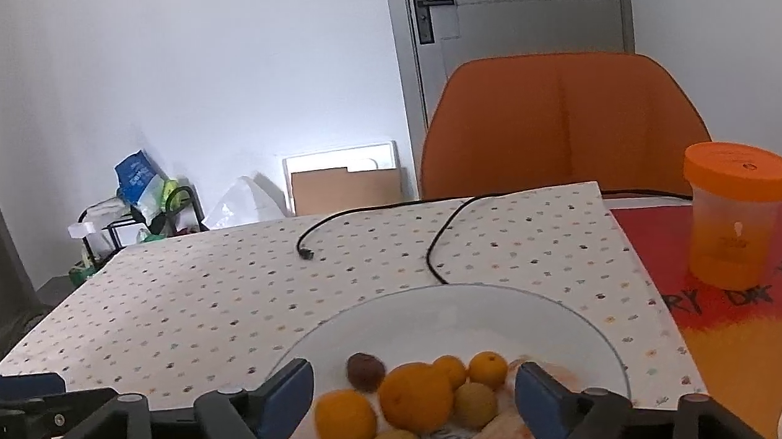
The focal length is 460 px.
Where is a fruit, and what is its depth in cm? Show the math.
Location: (418, 399)
Edge pixels: (382, 410), (452, 387)
Apparent size = sqrt((452 - 382)^2 + (410 - 387)^2) = 74 px
True size ≈ 4.0 cm
Depth = focal length * true size / apparent size = 460 * 4.0 / 74 = 24.9 cm
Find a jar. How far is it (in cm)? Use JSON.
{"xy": [735, 213], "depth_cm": 29.6}
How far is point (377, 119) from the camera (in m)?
1.717
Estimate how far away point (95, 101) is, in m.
1.739
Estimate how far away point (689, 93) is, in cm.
112.1
